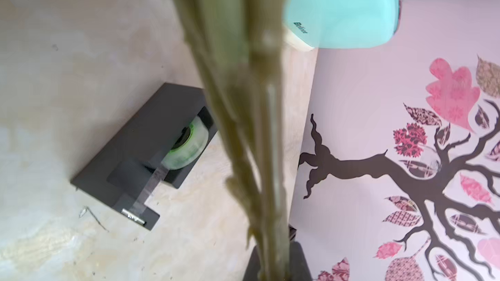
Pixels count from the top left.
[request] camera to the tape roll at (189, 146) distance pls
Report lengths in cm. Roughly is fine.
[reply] 19 centimeters.
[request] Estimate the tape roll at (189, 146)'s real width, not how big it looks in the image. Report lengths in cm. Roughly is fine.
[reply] 2 centimeters.
